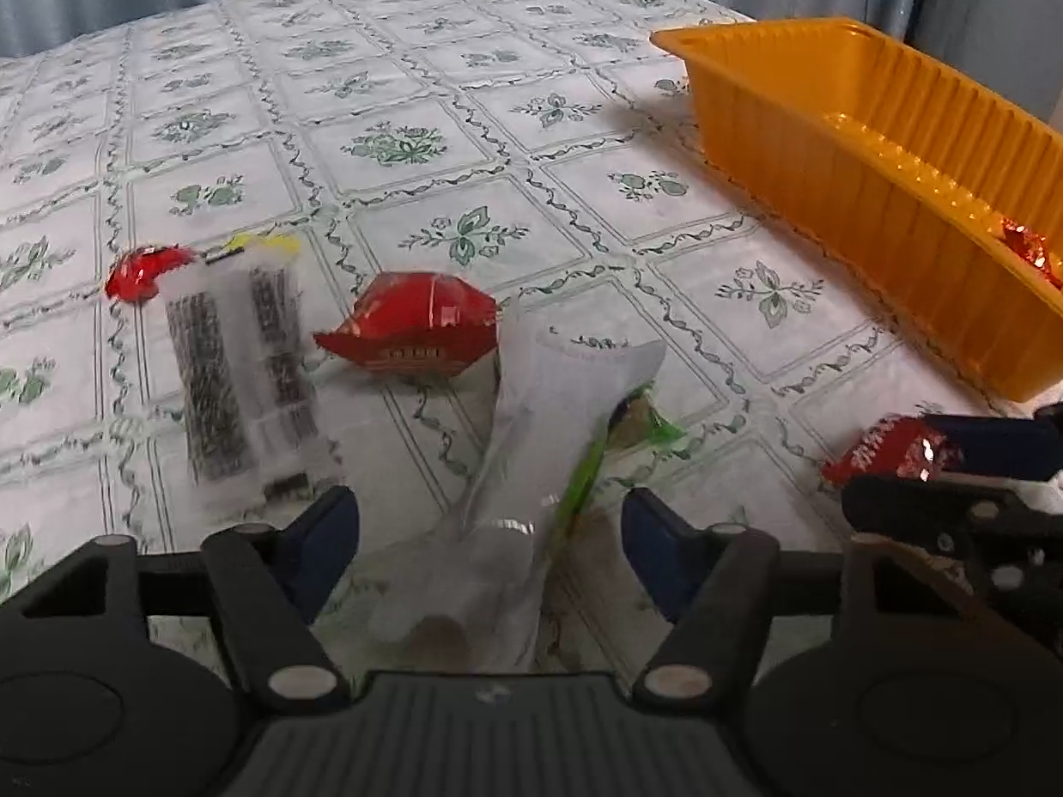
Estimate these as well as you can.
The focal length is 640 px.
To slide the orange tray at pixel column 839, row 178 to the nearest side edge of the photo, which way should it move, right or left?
right
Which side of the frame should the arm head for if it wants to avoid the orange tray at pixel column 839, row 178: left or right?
left
